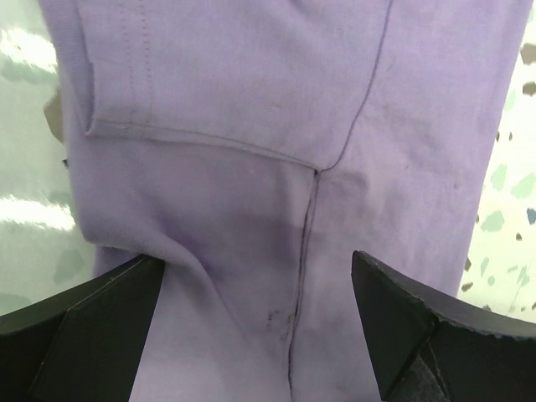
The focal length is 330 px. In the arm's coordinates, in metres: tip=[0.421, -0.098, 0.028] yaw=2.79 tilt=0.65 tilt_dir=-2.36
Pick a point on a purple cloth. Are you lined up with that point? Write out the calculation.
Purple cloth: pixel (254, 140)
Spot straight below the gripper: (248, 247)
Gap right in the picture ≈ 0.002 m
Gap up in the picture ≈ 0.052 m
Picture right, in the arm's axes = (cos(yaw), sin(yaw)) = (cos(2.79), sin(2.79)) = (-0.939, 0.344)
Picture up, in the arm's axes = (-sin(yaw), cos(yaw)) = (-0.344, -0.939)
Move = gap right × picture right + gap up × picture up = 0.002 × (-0.939, 0.344) + 0.052 × (-0.344, -0.939) = (-0.020, -0.048) m
New position = tip + move = (0.421, -0.098) + (-0.020, -0.048) = (0.401, -0.146) m
Length of the move = √((-0.020)² + (-0.048)²) = 0.052 m
Lined up (within 0.02 m)? 0.052 ≥ 0.02, so no
